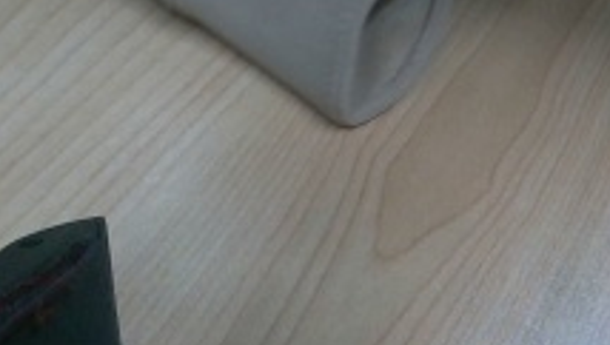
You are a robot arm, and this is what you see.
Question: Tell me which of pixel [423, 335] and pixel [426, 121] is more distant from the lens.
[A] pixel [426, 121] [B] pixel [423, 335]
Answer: A

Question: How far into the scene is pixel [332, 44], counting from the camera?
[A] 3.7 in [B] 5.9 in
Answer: B

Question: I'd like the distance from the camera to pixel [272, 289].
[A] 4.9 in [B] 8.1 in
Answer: A

